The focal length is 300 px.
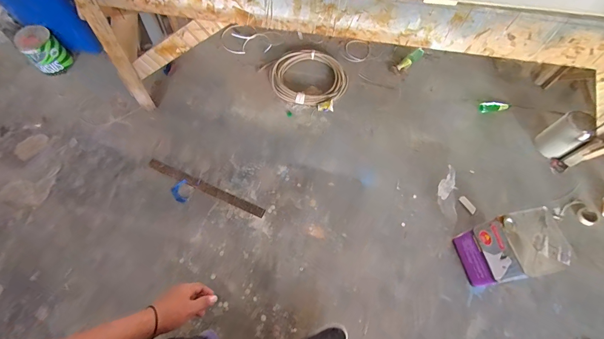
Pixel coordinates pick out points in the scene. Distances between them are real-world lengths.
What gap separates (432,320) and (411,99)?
1167 mm

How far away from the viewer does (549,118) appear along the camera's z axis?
5.475 feet

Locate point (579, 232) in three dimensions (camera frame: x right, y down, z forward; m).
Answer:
(1.364, 0.310, 1.463)

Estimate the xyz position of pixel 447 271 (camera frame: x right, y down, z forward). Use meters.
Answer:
(0.647, 0.455, 1.325)

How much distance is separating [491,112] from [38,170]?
96.38 inches

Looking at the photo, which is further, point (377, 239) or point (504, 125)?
point (504, 125)

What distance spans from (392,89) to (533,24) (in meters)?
0.81

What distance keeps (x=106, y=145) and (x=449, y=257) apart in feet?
5.89

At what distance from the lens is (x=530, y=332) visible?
1.25 m

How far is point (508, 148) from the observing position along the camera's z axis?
166.9 centimetres

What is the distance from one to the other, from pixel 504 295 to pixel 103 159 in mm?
1987

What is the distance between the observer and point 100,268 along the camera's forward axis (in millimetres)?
1291

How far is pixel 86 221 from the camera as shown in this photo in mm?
1377

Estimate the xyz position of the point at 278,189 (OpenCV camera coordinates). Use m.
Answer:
(-0.116, 0.099, 1.488)

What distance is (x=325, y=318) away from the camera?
124.6 centimetres

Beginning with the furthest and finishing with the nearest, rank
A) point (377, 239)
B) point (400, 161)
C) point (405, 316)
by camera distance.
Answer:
point (400, 161)
point (377, 239)
point (405, 316)

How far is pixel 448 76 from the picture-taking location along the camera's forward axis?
6.001 ft

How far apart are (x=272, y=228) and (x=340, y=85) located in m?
0.92

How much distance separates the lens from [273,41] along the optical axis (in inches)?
73.98

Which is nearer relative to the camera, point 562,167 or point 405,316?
point 405,316

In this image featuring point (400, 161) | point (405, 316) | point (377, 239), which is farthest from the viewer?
point (400, 161)

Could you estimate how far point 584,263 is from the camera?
1369 mm

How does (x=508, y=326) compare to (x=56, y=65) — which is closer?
(x=508, y=326)
